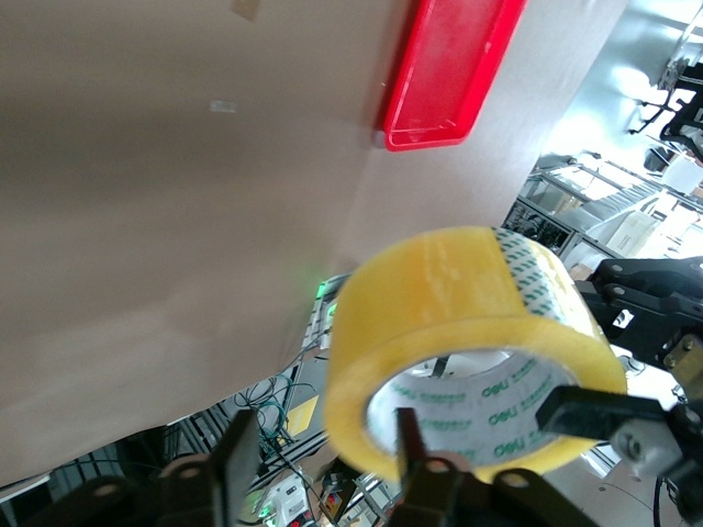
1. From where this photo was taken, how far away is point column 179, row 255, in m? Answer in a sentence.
The estimated depth of point column 179, row 255 from the camera is 0.600 m.
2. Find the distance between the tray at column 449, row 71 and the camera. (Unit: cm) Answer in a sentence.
The tray at column 449, row 71 appears at a camera distance of 75.6 cm.
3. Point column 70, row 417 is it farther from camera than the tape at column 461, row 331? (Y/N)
Y
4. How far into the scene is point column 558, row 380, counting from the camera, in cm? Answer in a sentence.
The distance from the camera to point column 558, row 380 is 24.8 cm.
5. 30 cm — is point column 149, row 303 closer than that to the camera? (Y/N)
N
